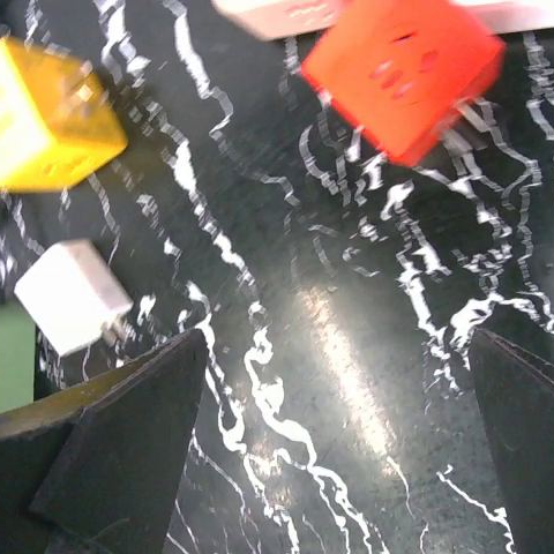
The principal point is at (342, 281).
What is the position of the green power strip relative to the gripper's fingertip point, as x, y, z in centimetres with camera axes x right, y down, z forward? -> (-24.3, 1.5, 17.0)
